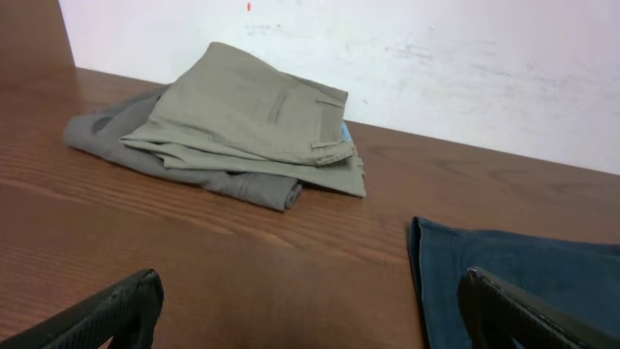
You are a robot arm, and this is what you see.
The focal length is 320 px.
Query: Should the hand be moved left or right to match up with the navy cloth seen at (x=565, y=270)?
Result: Right
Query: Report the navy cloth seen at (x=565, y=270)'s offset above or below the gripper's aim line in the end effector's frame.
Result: Down by 168 mm
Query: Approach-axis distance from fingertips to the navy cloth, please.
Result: 186 mm
